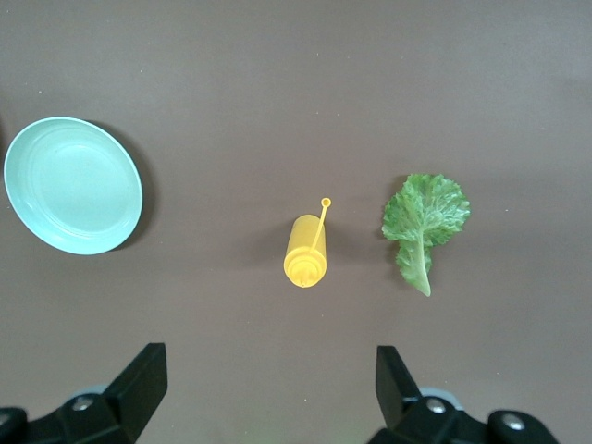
Which side of the image should the green lettuce leaf move toward to become horizontally centred?
left
In the camera view, which way is the yellow squeeze bottle from the green lettuce leaf: left or right?
left
